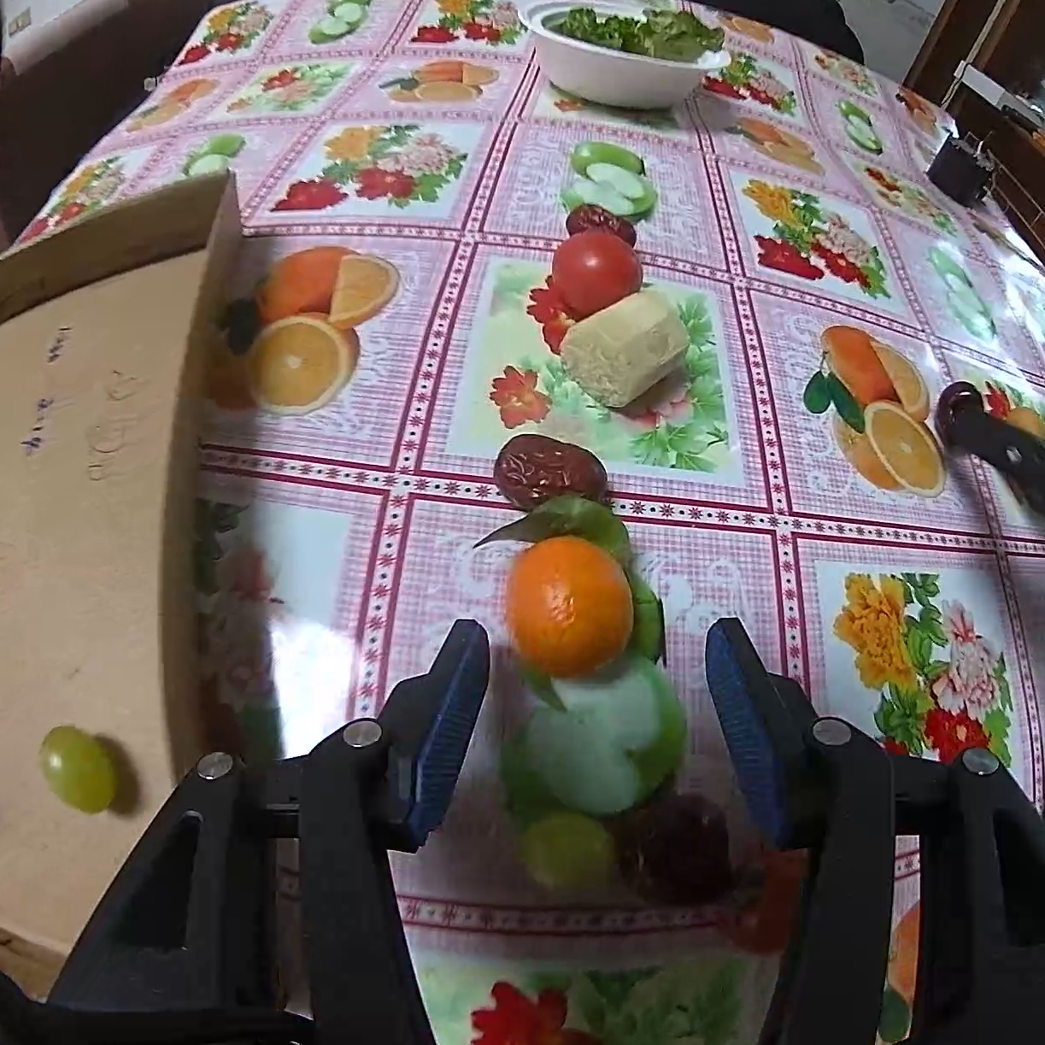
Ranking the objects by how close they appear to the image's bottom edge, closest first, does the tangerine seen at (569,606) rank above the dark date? no
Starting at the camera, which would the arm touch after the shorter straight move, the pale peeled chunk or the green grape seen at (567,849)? the green grape
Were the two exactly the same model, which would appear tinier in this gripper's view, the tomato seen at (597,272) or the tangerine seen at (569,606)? the tomato
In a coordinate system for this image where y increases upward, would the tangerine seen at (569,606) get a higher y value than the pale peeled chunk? no
